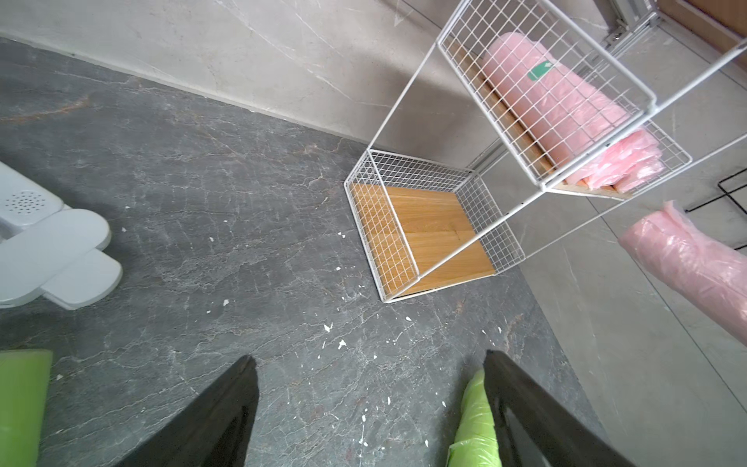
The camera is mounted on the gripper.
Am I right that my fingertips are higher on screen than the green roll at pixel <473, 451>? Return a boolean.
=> True
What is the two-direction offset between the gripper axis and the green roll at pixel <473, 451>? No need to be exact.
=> Right by 4in, then down by 10in
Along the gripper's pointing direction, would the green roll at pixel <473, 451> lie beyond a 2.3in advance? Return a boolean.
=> True
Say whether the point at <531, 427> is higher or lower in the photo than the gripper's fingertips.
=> Lower
